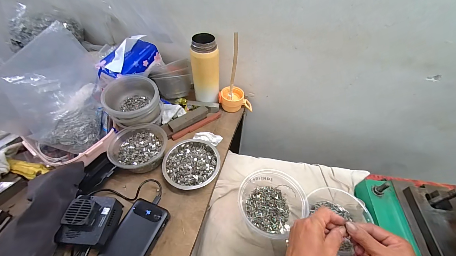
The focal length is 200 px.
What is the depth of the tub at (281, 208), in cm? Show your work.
Edges: (272, 169), (272, 239)
Real span ≈ 14.8 cm
Span in the image = 239 - 169 = 70 px
Depth = focal length * real span / span in the image = 200 * 14.8 / 70 = 42.3 cm
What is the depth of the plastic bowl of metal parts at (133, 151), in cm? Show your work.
Edges: (107, 147), (166, 146)
Real span ≈ 13.1 cm
Span in the image = sqrt((166 - 107)^2 + (147 - 146)^2) = 59 px
Depth = focal length * real span / span in the image = 200 * 13.1 / 59 = 44.4 cm
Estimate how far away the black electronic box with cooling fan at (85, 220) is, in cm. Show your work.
Edges: (61, 219), (120, 219)
Real span ≈ 10.3 cm
Span in the image = 120 - 61 = 59 px
Depth = focal length * real span / span in the image = 200 * 10.3 / 59 = 34.9 cm
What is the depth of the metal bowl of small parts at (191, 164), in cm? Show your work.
Edges: (162, 164), (220, 164)
Real span ≈ 13.3 cm
Span in the image = 220 - 162 = 58 px
Depth = focal length * real span / span in the image = 200 * 13.3 / 58 = 45.9 cm
